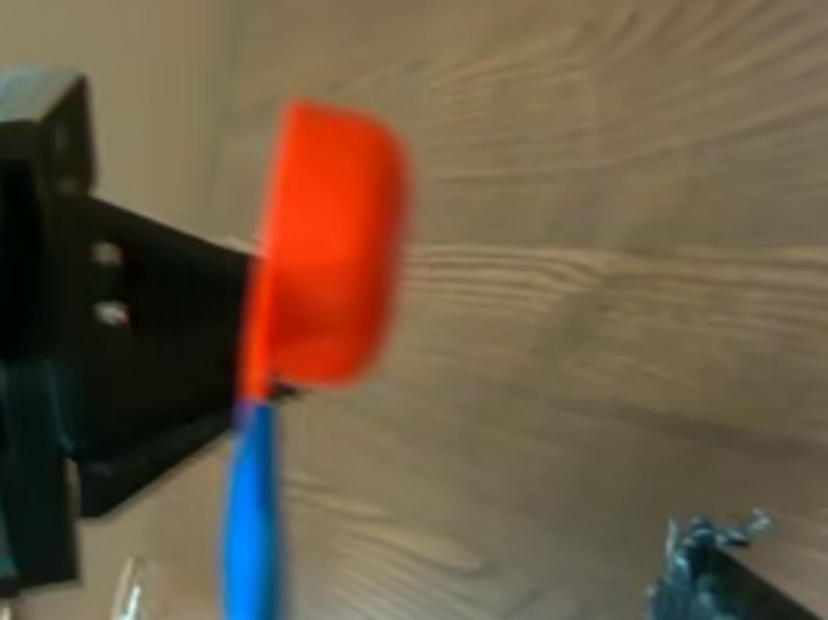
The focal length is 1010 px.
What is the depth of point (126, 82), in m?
0.887
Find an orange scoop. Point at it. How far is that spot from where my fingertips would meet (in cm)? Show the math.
Where the fingertips would meet: pixel (319, 588), depth ≈ 9.5 cm
Orange scoop: pixel (325, 272), depth ≈ 20.3 cm
Forward = object depth - fingertip depth = 20.3 - 9.5 = 10.8 cm
Right of the fingertips ≈ 0.1 cm
Down from the fingertips ≈ -2.4 cm
Straight-line distance = sqrt(forward^2 + right^2 + down^2) = sqrt(10.8^2 + 0.1^2 + (-2.4)^2) = 11.1 cm
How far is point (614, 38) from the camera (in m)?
0.505
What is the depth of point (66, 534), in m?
0.218
